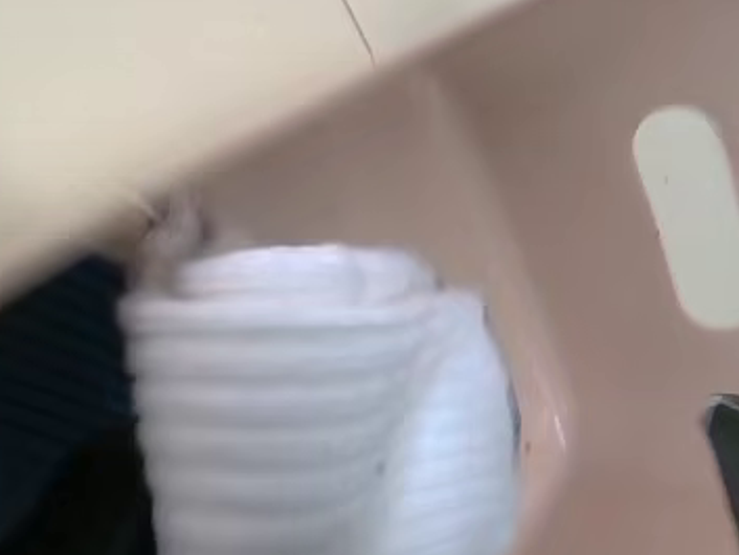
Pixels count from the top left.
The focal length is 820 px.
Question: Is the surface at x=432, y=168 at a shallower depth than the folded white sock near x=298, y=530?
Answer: no

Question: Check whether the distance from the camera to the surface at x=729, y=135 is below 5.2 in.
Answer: no

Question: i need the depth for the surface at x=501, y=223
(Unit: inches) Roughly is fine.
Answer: approximately 11 in

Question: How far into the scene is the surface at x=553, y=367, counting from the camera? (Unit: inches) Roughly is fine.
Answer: approximately 12 in

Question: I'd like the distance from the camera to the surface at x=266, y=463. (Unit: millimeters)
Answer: approximately 63 mm

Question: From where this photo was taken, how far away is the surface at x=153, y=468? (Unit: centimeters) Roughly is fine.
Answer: approximately 6 cm

